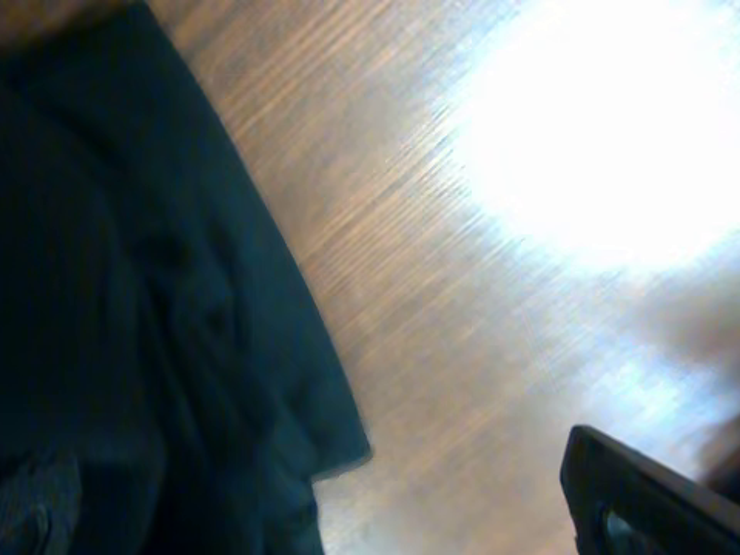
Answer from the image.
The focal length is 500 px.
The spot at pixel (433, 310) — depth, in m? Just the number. 0.191
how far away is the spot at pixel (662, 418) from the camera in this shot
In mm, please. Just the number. 249
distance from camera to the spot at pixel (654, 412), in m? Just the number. 0.245
